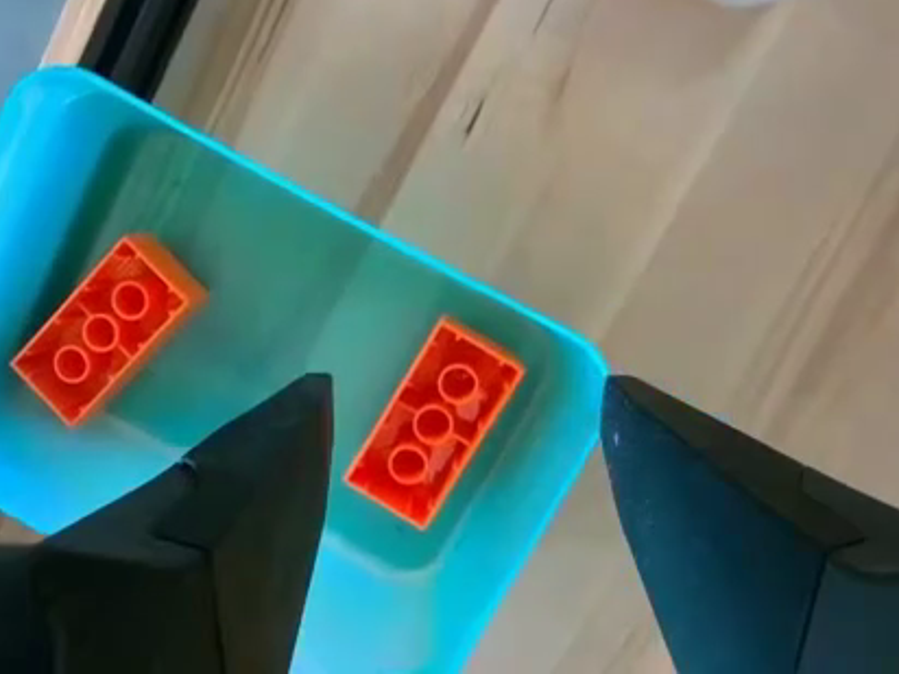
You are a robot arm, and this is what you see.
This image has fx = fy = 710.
Prompt: Lateral offset, tool tip to the teal bin at column 18, row 326? A rough figure will do.
Response: Left by 15 centimeters.

Prompt: How much distance separates the camera from the teal bin at column 18, row 326? A rough figure will do.
Response: 25 centimeters.

